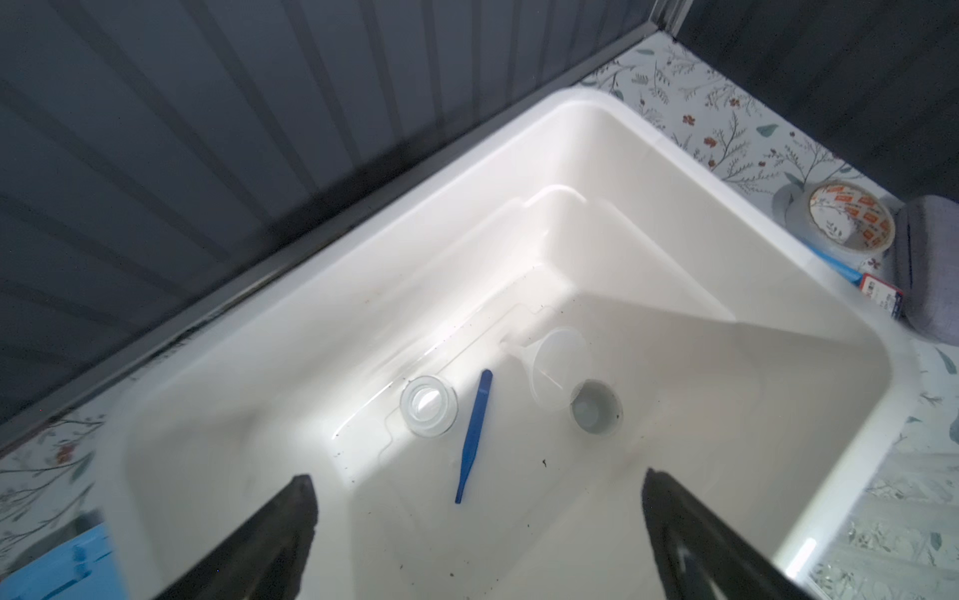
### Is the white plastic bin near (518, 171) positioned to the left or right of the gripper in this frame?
right

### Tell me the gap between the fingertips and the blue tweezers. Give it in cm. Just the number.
21.8

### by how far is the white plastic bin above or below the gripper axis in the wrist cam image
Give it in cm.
up 5.7

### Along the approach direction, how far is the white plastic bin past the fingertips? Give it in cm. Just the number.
18.5

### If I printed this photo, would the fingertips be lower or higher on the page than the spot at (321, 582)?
higher

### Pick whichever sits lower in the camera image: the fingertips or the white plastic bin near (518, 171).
the fingertips

